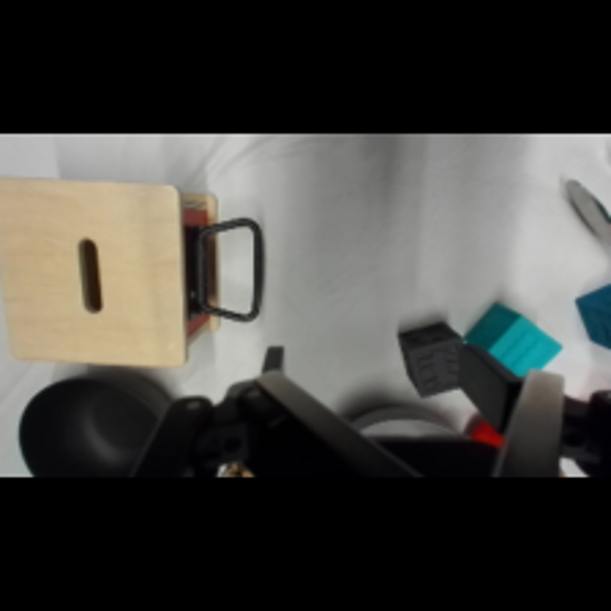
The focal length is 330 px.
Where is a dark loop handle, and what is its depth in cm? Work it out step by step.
Position in the image: (203, 295)
Endpoints: (197, 270), (263, 270)
Span in pixels = 263 − 197 = 66 px
True span ≈ 6.3 cm
Depth = focal length × true span / span in pixels = 330 × 6.3 / 66 = 31.5 cm
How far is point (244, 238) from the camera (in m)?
0.368
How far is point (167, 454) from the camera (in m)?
0.082
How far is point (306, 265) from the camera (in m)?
0.373
